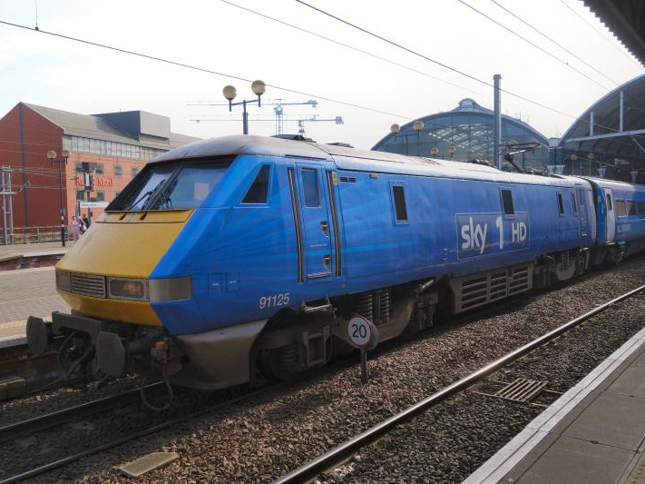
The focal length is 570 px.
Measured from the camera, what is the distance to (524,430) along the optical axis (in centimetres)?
562

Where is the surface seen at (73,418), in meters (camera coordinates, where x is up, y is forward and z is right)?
(-2.13, 6.97, -3.01)

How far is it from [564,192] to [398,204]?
8857mm

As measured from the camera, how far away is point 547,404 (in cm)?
708

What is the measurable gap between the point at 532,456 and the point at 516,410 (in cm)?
181

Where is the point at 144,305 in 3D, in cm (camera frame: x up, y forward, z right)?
(-65, 594, -183)

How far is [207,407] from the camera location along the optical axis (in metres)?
7.22

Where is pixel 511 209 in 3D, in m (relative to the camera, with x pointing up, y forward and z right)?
(0.73, 12.75, 4.21)

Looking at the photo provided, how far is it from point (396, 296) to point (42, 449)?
5.79 m

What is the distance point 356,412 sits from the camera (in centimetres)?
676

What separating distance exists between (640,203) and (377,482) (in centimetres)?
2329

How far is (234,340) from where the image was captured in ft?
21.4

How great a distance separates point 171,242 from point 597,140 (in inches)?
1944

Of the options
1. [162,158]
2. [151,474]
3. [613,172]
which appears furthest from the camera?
[613,172]

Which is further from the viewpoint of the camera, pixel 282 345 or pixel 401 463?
pixel 282 345

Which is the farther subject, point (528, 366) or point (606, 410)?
point (528, 366)

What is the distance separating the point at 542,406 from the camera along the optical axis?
6.84 metres

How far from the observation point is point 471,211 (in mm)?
11243

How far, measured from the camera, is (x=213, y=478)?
5.24 m

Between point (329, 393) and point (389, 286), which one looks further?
point (389, 286)

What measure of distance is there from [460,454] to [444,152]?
2746 inches

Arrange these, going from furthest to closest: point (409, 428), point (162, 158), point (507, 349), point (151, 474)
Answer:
point (507, 349) → point (162, 158) → point (409, 428) → point (151, 474)

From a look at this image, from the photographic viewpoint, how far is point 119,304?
245 inches
